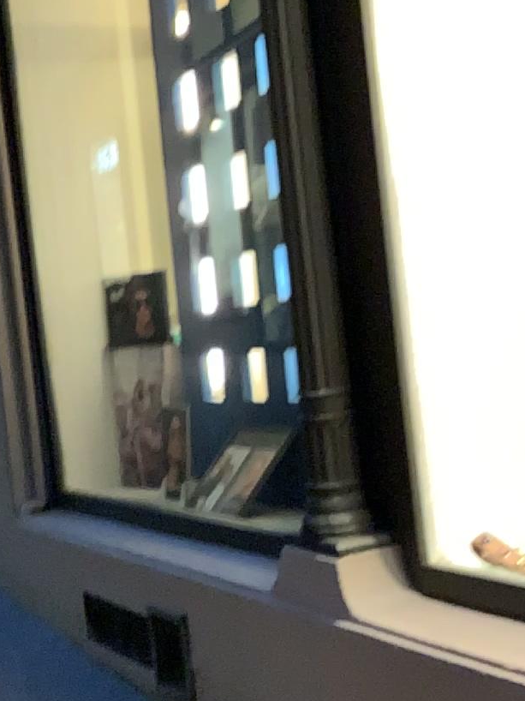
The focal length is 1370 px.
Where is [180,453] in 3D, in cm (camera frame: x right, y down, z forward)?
(-28, 35, 460)

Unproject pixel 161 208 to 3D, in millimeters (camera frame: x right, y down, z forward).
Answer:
(-346, -482, 4685)

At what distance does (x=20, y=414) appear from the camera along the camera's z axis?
188 inches

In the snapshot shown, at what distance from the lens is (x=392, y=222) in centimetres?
281

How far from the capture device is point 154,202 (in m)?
4.86

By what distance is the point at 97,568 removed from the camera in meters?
4.13

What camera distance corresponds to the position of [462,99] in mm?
2894

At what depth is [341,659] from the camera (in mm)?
2779

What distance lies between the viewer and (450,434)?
113 inches

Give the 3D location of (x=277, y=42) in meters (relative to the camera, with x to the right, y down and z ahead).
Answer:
(0.03, -0.64, 2.87)

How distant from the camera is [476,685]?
238 cm

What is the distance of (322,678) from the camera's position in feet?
9.39
